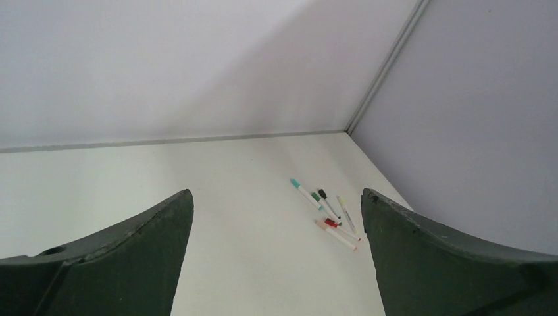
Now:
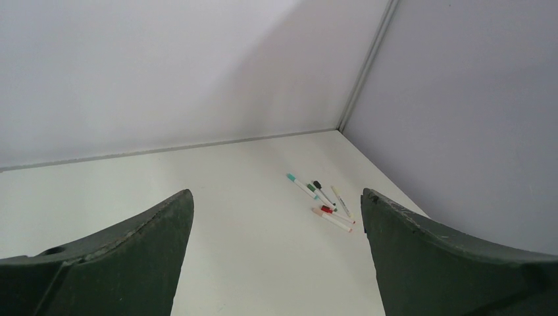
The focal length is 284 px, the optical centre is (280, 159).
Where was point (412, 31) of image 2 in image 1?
[441, 35]
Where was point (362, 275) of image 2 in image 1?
[366, 301]
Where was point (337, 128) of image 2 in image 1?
[346, 130]
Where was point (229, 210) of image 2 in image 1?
[226, 217]
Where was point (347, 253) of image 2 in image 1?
[350, 275]
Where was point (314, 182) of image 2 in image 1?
[320, 191]
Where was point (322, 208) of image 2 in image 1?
[326, 221]
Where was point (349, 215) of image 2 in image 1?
[354, 231]
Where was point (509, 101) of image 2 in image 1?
[545, 125]
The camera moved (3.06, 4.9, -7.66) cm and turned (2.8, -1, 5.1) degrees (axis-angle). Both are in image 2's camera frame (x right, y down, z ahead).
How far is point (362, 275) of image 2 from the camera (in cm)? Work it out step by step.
In image 1: (366, 301)
Lens distortion: small
With the camera's turn undone = (366, 301) rotated by (-2.8, 1, -5.1) degrees = (387, 311)
Parallax in y = 311 − 275 = 36 px
Pixels from centre = 311 − 159 = 152 px
Depth = (focal length × move down − pixels from centre × move ahead) / parallax = (284 × 4.9 − 152 × (-7.66)) / 36 = (1391.6 − (-1164.32)) / 36 = 2555.92 / 36 = 71.0 cm
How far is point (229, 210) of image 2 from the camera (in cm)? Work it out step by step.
In image 1: (226, 217)
Lens distortion: small
With the camera's turn undone = (226, 217) rotated by (-2.8, 1, -5.1) degrees = (237, 236)
Parallax in y = 236 − 210 = 26 px
Pixels from centre = 236 − 159 = 77 px
Depth = (focal length × move down − pixels from centre × move ahead) / parallax = (284 × 4.9 − 77 × (-7.66)) / 26 = (1391.6 − (-589.82)) / 26 = 1981.42 / 26 = 76.2 cm
